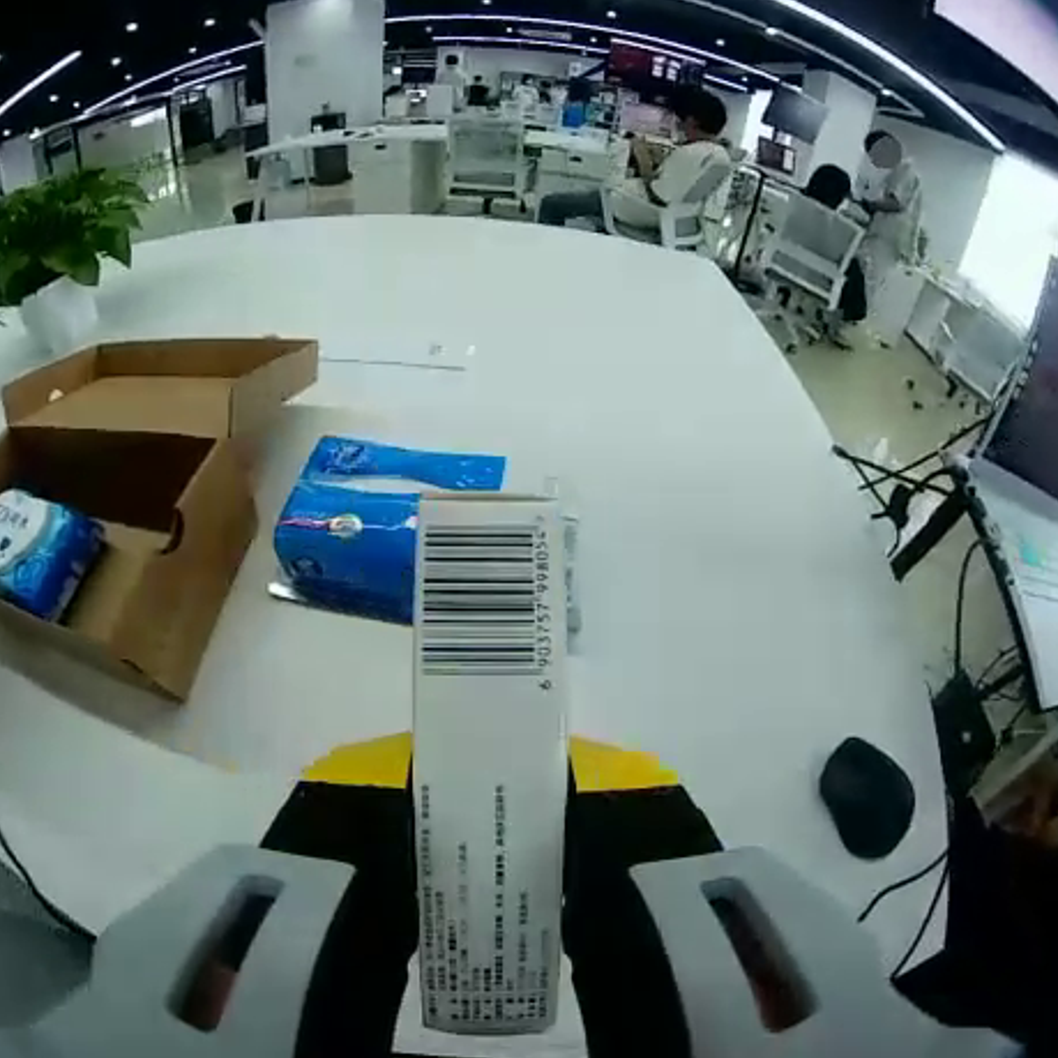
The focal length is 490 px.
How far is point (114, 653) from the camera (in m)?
0.189
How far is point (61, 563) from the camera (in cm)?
26.9
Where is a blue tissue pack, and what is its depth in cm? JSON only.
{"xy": [342, 540], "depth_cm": 27.4}
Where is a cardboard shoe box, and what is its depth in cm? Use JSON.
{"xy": [123, 429], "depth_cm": 28.5}
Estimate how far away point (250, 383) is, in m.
0.283
